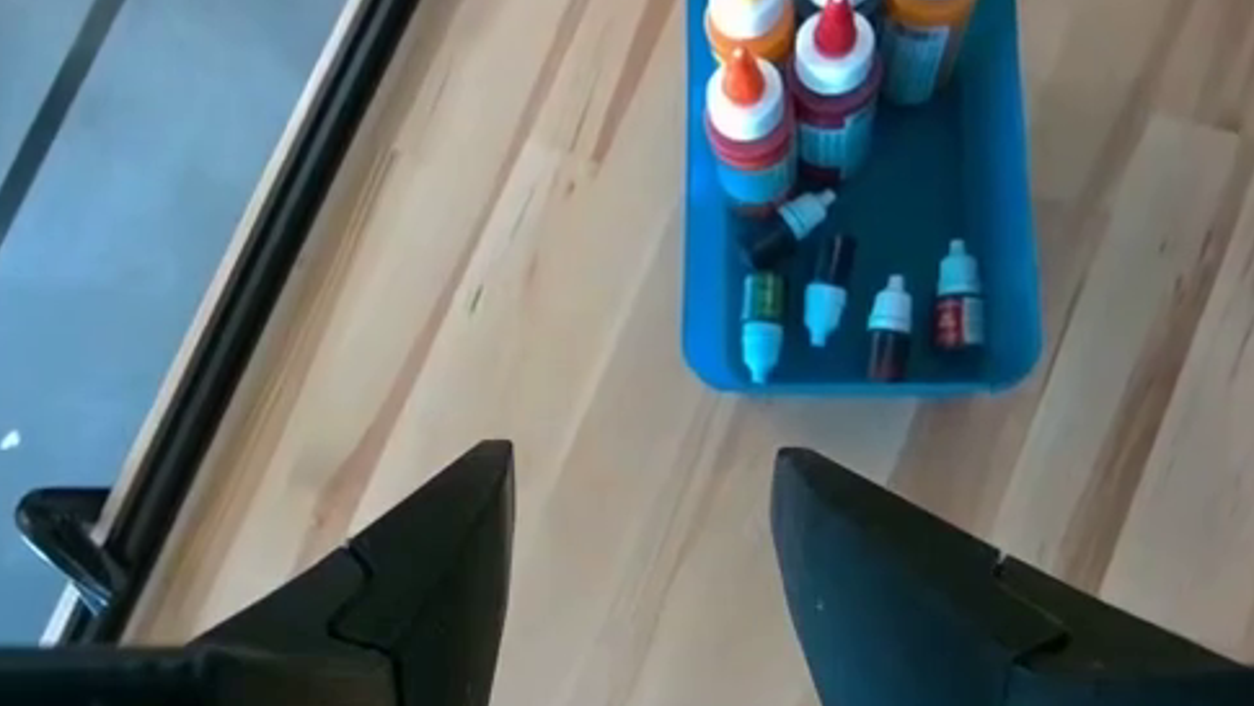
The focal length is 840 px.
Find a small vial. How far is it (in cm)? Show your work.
Pixel: (764, 285)
Opposite edges: (759, 384), (765, 273)
Apparent span = √((765 − 759)² + (384 − 273)²) = 111 px
Actual span ≈ 4.8 cm
Distance from the camera = focal length × actual span ÷ apparent span = 840 × 4.8 ÷ 111 = 36.3 cm
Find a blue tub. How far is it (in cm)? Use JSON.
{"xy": [942, 184], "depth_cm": 37.0}
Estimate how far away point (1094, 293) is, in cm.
34.8
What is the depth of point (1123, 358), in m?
0.340
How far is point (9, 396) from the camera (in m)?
1.566
